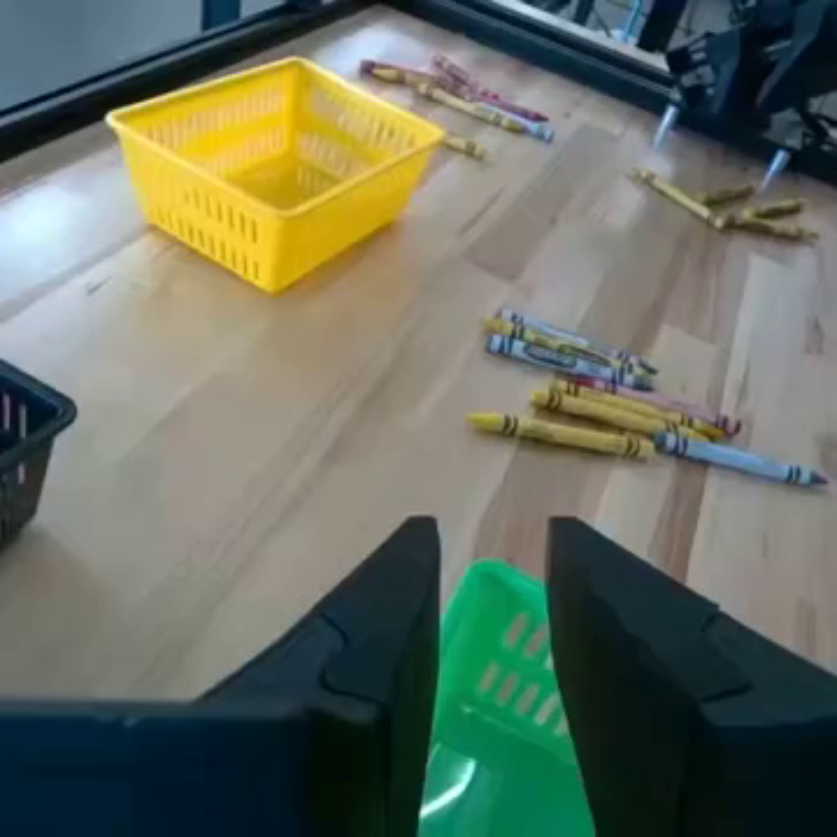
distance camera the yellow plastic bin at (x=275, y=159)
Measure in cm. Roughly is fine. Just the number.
47
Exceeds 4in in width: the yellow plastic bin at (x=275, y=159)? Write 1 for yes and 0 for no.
1
